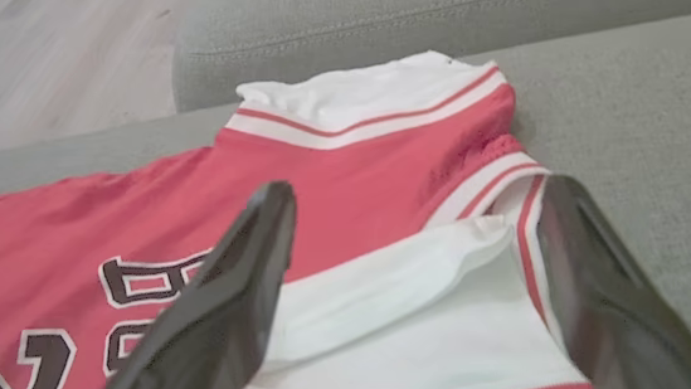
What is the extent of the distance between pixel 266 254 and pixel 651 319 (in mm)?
53

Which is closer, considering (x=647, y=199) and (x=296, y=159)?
(x=647, y=199)

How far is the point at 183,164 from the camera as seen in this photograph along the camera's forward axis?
1.127 feet

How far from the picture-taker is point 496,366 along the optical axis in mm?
200

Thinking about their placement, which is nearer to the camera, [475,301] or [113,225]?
[475,301]

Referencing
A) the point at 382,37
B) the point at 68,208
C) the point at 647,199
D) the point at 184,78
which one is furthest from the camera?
the point at 184,78

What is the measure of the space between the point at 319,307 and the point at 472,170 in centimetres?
8.8

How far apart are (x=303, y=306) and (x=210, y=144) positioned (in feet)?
0.564

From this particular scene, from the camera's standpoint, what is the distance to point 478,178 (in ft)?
0.856

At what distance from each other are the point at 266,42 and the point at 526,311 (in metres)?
0.379

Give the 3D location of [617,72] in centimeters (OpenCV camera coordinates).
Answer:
(14.4, -6.4, 31.3)

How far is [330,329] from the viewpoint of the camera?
0.229 m

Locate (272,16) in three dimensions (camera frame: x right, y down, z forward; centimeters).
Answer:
(-6.2, -15.2, 53.1)

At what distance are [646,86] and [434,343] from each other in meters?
0.178

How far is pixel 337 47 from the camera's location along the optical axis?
50.9 cm

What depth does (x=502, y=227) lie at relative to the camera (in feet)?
0.769

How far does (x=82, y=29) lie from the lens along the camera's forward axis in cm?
150.0

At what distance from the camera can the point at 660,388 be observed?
0.069 m

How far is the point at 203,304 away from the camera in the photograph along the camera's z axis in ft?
0.278

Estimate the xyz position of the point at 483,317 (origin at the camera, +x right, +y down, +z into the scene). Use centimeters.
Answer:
(4.9, 4.3, 21.7)

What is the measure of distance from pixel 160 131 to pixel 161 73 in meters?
0.879

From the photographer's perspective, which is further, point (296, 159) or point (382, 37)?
point (382, 37)

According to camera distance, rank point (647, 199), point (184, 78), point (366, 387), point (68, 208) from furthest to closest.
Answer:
point (184, 78) > point (68, 208) > point (647, 199) > point (366, 387)
